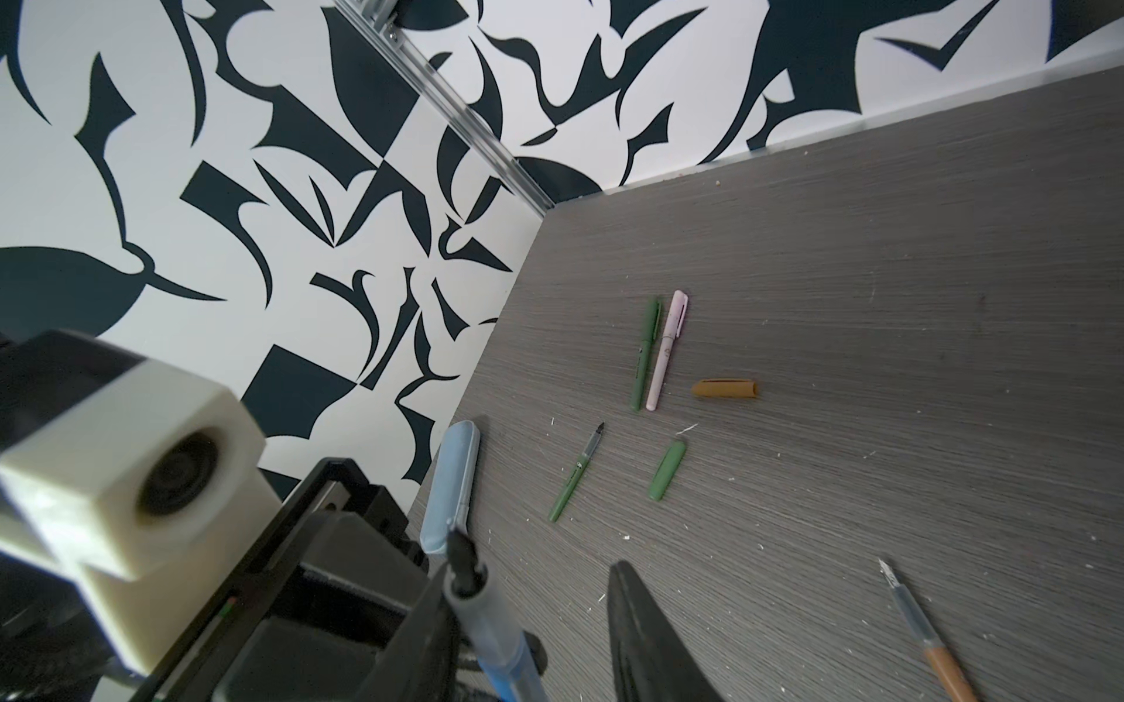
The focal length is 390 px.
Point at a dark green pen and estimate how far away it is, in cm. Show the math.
Location: (595, 440)
Opposite edges: (551, 521), (604, 423)
Size in pixels = √((604 - 551)² + (521 - 423)²) = 111 px
Real size ≈ 12.2 cm
Distance from the camera = focal length × real size / size in pixels = 390 × 12.2 / 111 = 42.9 cm
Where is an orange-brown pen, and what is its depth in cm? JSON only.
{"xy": [942, 661], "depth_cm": 22.0}
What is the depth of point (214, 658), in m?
0.111
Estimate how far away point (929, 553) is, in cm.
24.7
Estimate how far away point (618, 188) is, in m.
0.695
